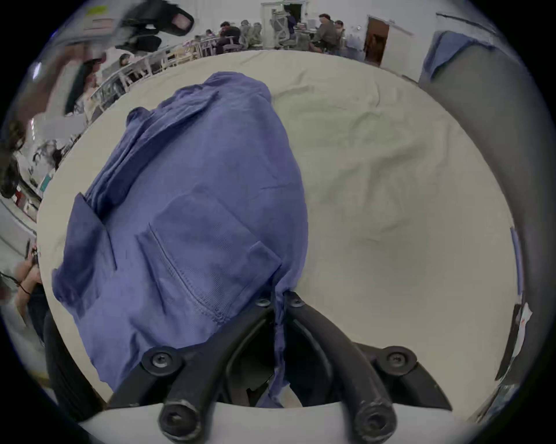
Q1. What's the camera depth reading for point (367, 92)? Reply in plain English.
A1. Maybe 26.1 cm.

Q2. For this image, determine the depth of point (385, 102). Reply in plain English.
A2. Point (385, 102) sits about 25.5 cm away.

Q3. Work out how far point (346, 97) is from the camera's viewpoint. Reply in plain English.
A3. About 27.7 cm from the camera.

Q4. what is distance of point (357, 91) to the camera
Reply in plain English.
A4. 26.7 cm.

